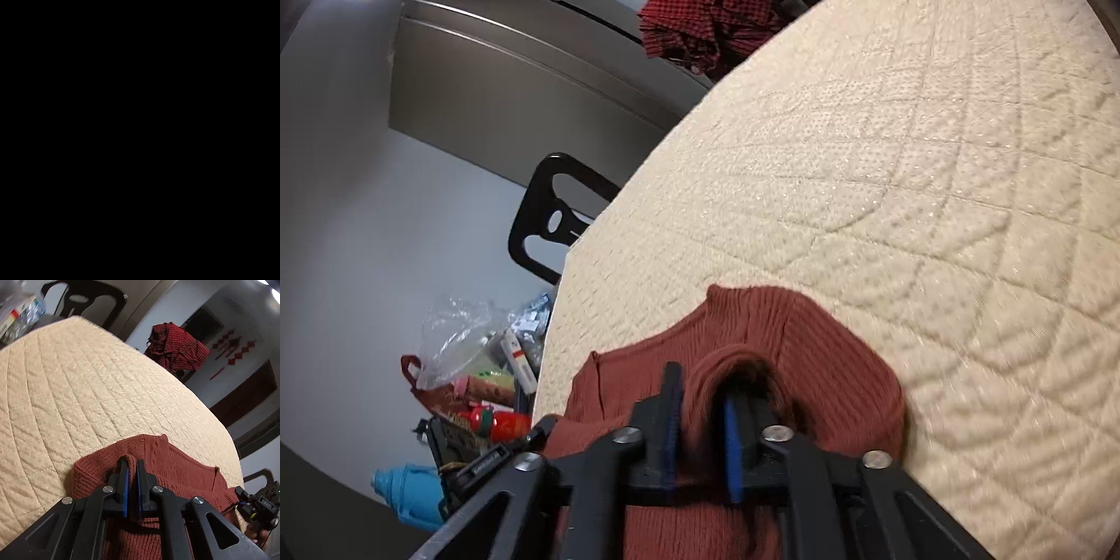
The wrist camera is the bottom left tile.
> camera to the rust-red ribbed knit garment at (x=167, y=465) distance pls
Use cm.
16.9cm
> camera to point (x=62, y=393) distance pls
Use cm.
15.1cm
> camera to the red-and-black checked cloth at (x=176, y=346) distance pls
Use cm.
82.7cm
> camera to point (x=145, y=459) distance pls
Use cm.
15.0cm
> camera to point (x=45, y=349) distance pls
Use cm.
16.9cm
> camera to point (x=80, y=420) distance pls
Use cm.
14.8cm
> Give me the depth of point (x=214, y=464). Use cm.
29.9cm
